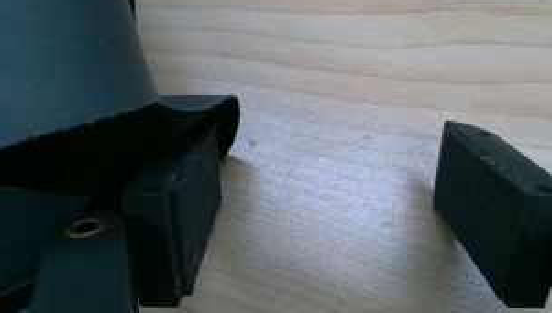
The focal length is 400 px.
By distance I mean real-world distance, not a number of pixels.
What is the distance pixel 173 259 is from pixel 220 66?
0.079 m

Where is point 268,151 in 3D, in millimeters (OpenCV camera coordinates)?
(-2, -2, 119)

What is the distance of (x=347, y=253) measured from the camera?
0.346 feet

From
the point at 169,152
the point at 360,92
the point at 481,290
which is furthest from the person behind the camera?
the point at 360,92

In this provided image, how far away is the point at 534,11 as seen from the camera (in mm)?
139

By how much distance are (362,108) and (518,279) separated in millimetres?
67

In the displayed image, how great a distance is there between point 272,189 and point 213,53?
0.053 meters

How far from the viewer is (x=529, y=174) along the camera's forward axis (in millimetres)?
70

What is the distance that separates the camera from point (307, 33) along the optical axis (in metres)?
0.137

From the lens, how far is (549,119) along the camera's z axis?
0.393 feet

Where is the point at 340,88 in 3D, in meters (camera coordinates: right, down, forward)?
(0.021, -0.022, 0.127)

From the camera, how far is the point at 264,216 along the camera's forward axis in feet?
0.363

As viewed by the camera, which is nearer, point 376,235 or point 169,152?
point 169,152

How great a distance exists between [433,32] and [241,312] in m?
0.110

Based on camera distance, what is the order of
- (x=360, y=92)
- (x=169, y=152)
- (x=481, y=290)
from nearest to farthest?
(x=169, y=152) < (x=481, y=290) < (x=360, y=92)

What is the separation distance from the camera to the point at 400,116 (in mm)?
122

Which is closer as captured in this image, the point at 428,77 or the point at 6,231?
the point at 6,231

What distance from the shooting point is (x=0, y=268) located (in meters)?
0.088

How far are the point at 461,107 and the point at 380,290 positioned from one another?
6.3 cm

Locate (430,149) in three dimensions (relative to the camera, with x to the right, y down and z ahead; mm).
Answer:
(46, -2, 117)

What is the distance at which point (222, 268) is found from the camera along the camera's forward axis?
105 mm

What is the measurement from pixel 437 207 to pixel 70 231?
0.088 m

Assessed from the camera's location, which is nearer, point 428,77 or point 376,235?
point 376,235
